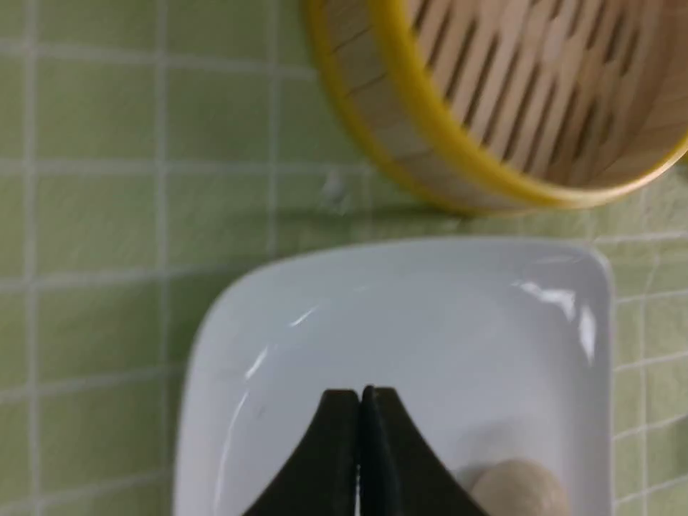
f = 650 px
farthest of point column 254, row 149 and point column 583, row 76: point column 583, row 76
the plate @ column 417, row 315 depth from viewpoint: 31.9 cm
the beige bun @ column 520, row 489 distance to camera: 31.6 cm
point-to-point distance point column 418, row 25–the beige bun @ column 520, row 489: 22.6 cm
viewer distance to point column 597, row 330: 38.5 cm
point column 660, row 489 z distance from camera: 41.5 cm
distance from camera to point column 418, row 25: 30.0 cm
depth at point column 337, row 112: 29.9 cm
